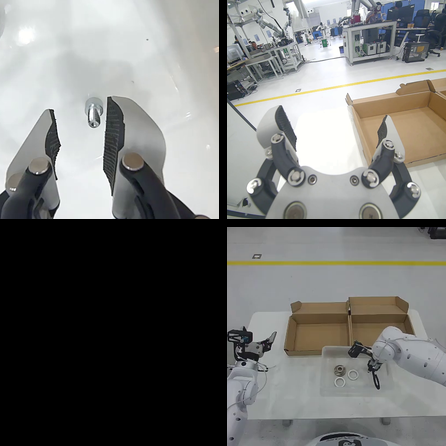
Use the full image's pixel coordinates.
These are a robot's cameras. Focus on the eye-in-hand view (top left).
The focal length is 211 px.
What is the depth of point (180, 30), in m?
0.111
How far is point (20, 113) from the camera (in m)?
0.151
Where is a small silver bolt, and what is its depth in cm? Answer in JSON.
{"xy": [92, 116], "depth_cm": 14.0}
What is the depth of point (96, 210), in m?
0.240
